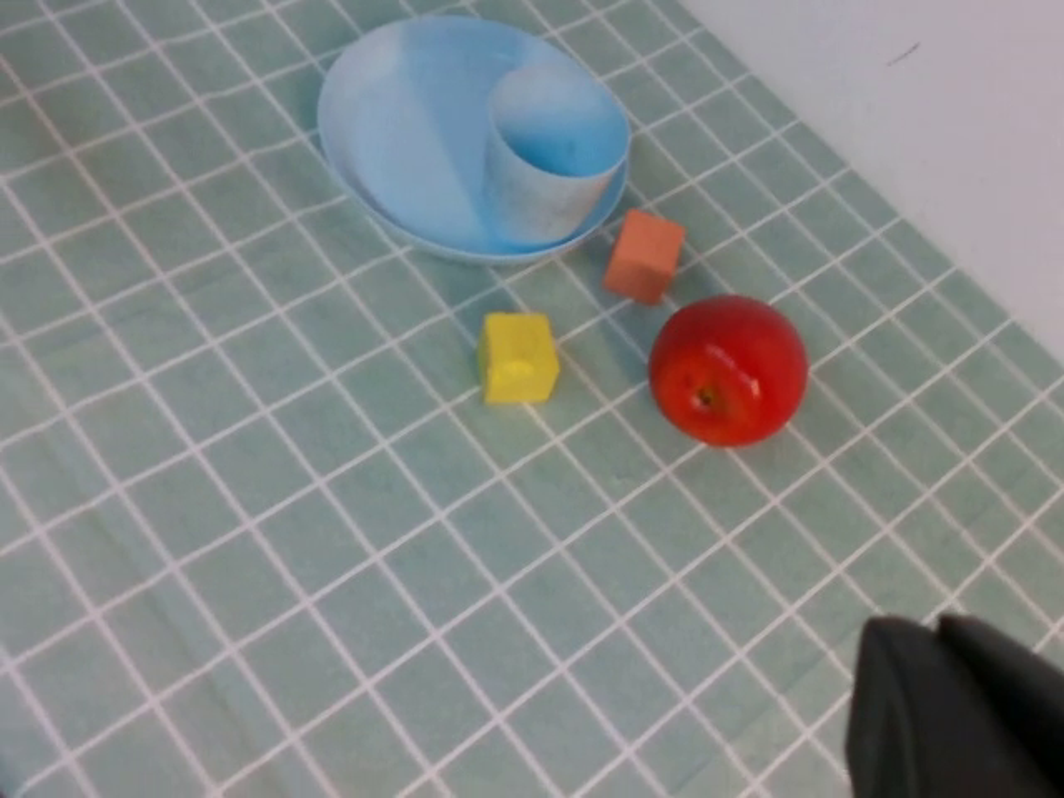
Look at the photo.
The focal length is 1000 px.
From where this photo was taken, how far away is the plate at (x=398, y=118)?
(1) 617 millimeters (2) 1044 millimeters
1

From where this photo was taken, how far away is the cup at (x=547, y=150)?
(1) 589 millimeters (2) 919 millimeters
1

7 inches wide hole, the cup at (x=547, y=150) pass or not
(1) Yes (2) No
1

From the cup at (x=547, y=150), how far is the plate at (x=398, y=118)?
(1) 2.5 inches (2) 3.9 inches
2

